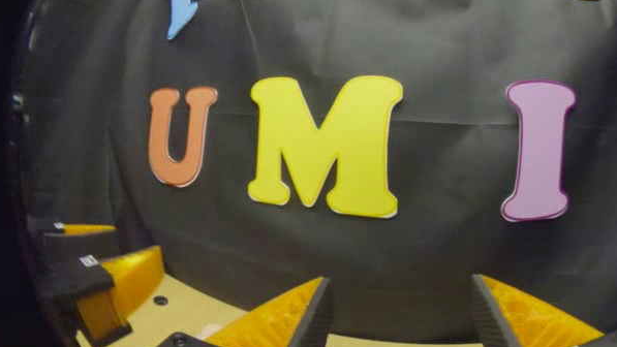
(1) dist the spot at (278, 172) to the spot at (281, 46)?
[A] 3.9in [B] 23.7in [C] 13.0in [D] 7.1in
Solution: [C]
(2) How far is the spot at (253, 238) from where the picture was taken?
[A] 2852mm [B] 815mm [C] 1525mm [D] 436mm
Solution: [B]
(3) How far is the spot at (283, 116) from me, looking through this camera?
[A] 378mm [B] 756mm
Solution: [B]
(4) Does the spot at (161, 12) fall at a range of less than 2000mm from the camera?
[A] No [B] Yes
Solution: [B]
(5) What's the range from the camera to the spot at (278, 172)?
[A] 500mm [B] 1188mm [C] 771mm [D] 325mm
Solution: [C]
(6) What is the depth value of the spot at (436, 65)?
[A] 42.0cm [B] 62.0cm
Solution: [B]
